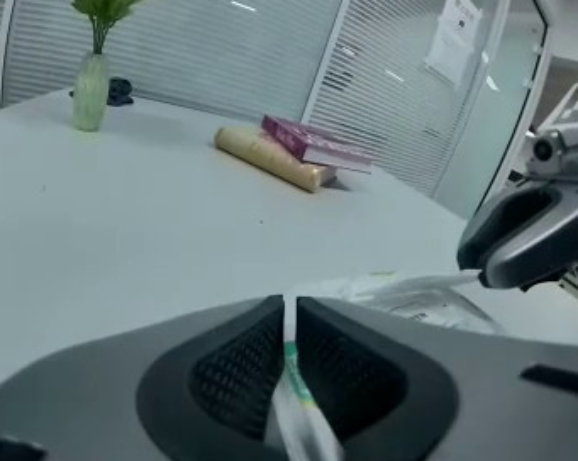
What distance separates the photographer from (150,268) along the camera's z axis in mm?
184

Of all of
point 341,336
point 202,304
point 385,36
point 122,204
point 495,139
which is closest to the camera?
point 341,336

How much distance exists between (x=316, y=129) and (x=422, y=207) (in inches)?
12.67

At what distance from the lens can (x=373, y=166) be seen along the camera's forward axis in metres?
0.83

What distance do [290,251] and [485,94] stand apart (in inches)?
76.98

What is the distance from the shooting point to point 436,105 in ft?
3.81

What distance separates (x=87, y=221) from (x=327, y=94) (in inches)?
37.39

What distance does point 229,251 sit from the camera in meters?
0.23

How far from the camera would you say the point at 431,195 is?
5.213 ft

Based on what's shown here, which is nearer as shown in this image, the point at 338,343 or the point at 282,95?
the point at 338,343

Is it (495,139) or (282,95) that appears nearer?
(282,95)

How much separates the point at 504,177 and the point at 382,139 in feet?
5.61

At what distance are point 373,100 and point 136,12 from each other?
981mm

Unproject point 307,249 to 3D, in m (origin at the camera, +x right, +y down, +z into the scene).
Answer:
(0.020, 0.021, 0.276)

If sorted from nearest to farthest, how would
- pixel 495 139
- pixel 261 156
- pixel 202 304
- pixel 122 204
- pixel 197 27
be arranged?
pixel 202 304 < pixel 122 204 < pixel 261 156 < pixel 197 27 < pixel 495 139

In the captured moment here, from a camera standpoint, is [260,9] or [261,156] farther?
[260,9]

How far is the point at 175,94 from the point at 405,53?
1001mm

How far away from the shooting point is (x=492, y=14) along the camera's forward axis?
949mm

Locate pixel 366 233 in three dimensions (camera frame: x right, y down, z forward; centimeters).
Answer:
(10.9, 0.6, 35.7)

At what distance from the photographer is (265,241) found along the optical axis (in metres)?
0.26

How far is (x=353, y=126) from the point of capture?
40.93 inches

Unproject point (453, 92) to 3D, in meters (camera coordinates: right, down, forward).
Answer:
(0.950, -0.744, 1.162)

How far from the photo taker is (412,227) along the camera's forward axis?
434mm
